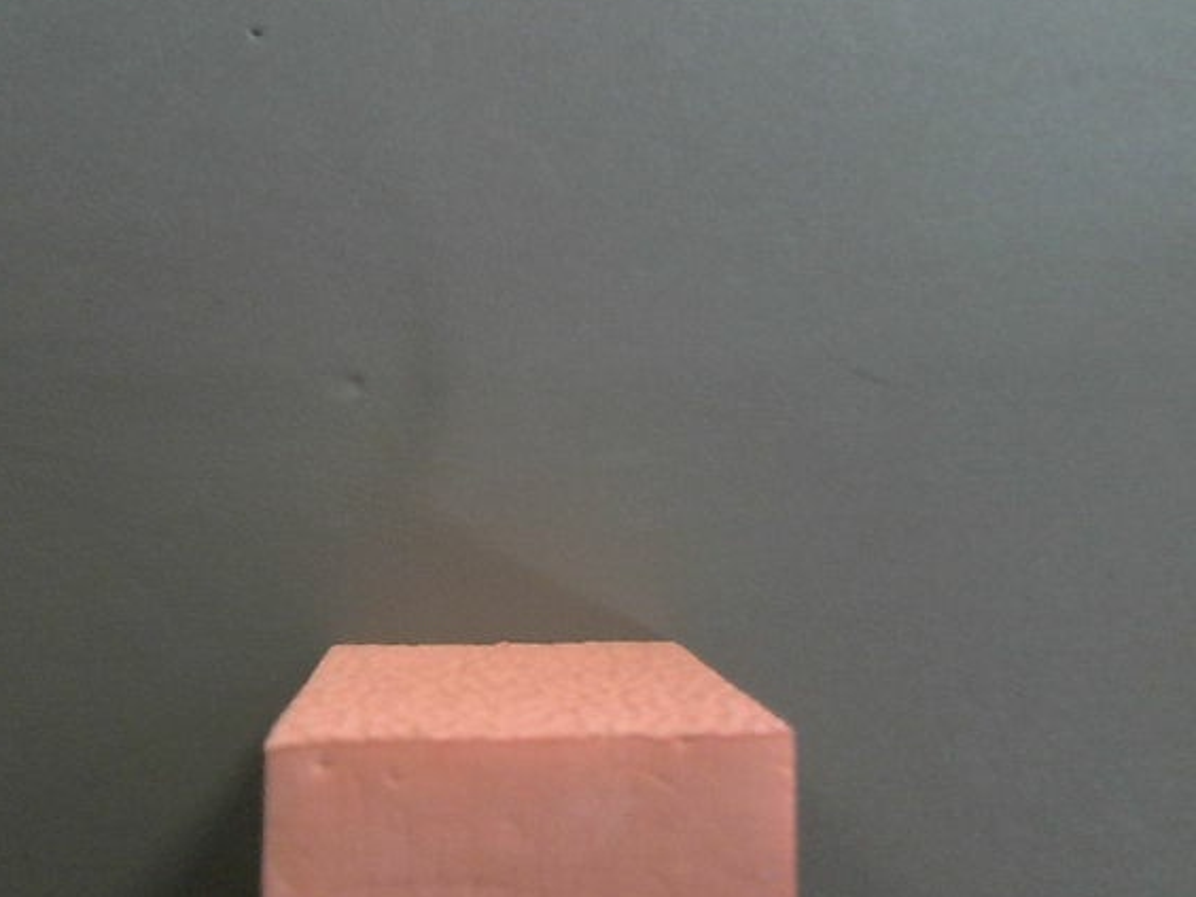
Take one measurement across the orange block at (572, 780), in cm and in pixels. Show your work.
Physical size ≈ 6.2 cm
Endpoints: (264, 780), (796, 780)
Size in pixels = 796 - 264 = 532 px
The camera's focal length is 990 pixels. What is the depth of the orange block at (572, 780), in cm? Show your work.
Depth = focal length * physical size / size in pixels = 990 * 6.2 / 532 = 11.5 cm
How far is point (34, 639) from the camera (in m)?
0.167
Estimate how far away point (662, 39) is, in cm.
18.4
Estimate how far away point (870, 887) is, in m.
0.176
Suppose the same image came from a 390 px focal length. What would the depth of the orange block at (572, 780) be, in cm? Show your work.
Depth = focal length * physical size / size in pixels = 390 * 6.2 / 532 = 4.5 cm
